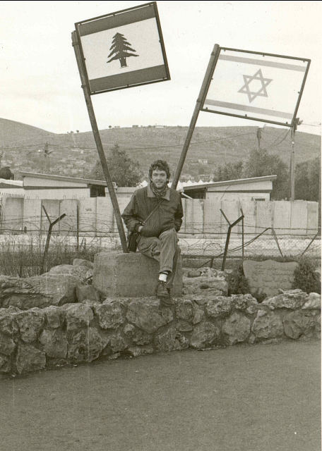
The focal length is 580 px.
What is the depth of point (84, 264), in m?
9.547
